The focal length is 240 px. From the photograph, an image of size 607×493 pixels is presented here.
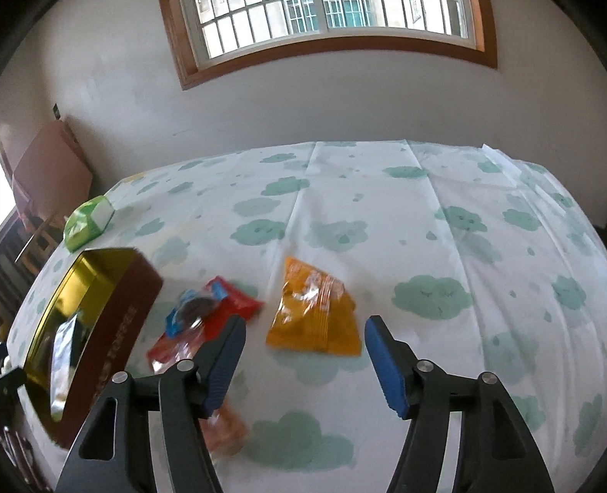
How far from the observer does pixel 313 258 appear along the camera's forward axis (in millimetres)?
225

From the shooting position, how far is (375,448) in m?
0.101

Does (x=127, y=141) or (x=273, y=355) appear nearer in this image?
(x=273, y=355)

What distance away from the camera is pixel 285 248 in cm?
24.1

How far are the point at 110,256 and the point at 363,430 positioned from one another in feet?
1.073

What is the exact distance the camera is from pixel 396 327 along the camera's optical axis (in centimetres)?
16.1

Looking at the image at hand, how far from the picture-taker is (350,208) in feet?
0.888

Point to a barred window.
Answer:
[325,23]

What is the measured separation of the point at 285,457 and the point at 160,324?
169 millimetres

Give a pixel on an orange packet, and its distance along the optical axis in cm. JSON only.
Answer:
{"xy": [314, 315], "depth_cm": 15.1}

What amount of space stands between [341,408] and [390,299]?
9.3 cm

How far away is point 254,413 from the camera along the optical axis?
13.0cm

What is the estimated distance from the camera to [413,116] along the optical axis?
858 millimetres

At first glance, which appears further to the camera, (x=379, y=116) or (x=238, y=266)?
(x=379, y=116)

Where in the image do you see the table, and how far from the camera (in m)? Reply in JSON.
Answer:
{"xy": [437, 196], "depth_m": 0.264}

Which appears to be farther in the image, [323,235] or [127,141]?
[127,141]

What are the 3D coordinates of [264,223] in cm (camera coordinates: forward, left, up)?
(27.9, 4.6, 2.8)

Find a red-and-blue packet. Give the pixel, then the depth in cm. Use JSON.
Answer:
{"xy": [211, 308], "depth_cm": 17.4}

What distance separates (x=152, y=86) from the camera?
0.963 m

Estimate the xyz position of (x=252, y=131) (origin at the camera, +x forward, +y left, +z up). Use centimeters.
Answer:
(109.4, 26.0, 59.1)

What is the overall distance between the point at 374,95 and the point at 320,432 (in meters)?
1.103
